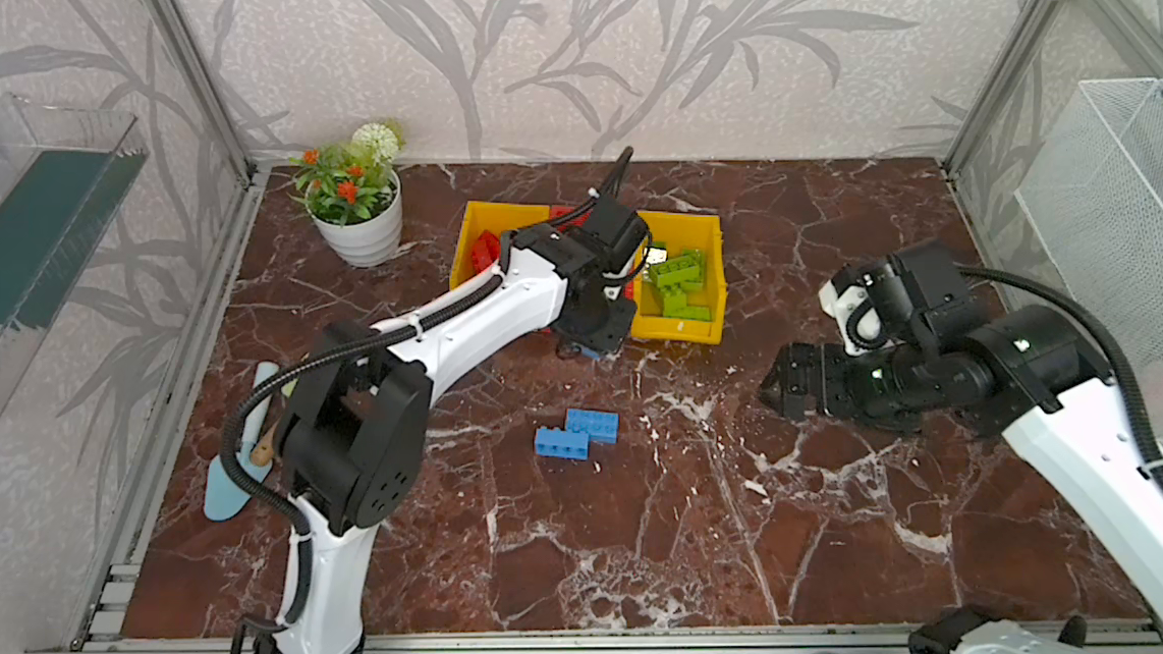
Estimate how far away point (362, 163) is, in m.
1.020
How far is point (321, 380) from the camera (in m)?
0.520
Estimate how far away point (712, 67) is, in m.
1.138
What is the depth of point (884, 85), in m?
1.171
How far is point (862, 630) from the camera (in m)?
0.812
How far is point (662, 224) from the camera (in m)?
1.055
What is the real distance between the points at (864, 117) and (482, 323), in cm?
87.3
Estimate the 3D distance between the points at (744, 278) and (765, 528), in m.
0.355
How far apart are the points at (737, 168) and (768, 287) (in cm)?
24.0
